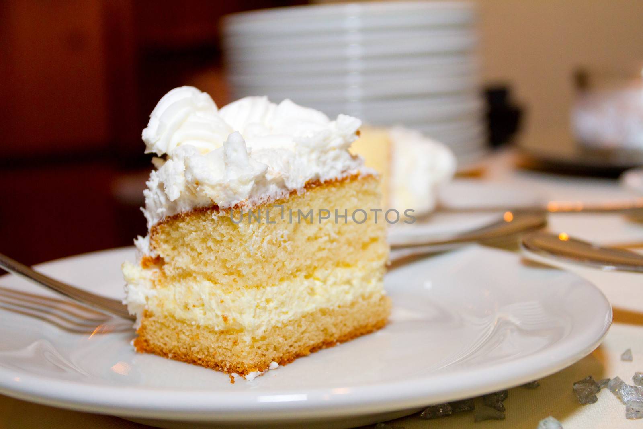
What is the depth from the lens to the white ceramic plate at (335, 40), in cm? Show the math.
Edge pixels: (227, 40), (475, 38)
Real size across the line of sight: about 14.0 cm
Apparent size = sqrt((475 - 227)^2 + (40 - 38)^2) = 248 px
Focal length: about 1060 px
Depth = focal length * real size / apparent size = 1060 * 14.0 / 248 = 59.8 cm
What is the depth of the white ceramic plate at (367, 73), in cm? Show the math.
Edge pixels: (227, 74), (476, 74)
Real size across the line of sight: about 14.3 cm
Apparent size = 476 - 227 = 249 px
Depth = focal length * real size / apparent size = 1060 * 14.3 / 249 = 60.9 cm
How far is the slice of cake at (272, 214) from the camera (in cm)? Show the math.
Edge pixels: (250, 97), (250, 377)
Real size across the line of sight: about 9.7 cm
Apparent size = 377 - 97 = 280 px
Depth = focal length * real size / apparent size = 1060 * 9.7 / 280 = 36.7 cm
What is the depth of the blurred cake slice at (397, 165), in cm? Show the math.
Edge pixels: (352, 152), (452, 153)
Real size across the line of sight: about 5.0 cm
Apparent size = sqrt((452 - 352)^2 + (153 - 152)^2) = 100 px
Depth = focal length * real size / apparent size = 1060 * 5.0 / 100 = 53.0 cm
